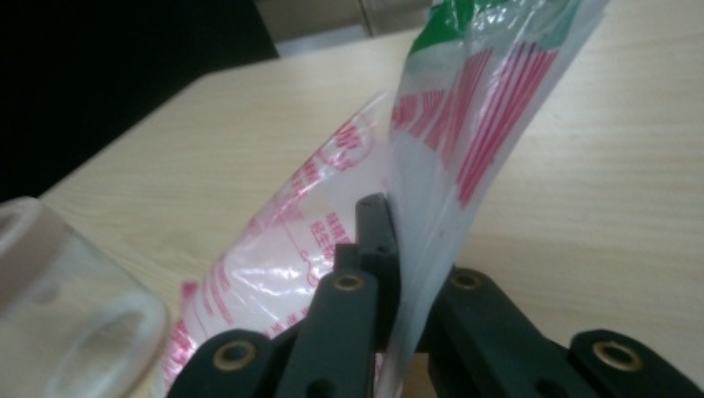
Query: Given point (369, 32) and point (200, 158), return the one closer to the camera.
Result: Point (200, 158)
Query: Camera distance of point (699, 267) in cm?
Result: Roughly 13.2 centimetres
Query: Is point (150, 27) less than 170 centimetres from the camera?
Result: Yes
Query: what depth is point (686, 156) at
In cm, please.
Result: Roughly 16.8 centimetres
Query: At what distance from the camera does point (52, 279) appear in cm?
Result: Roughly 15.5 centimetres
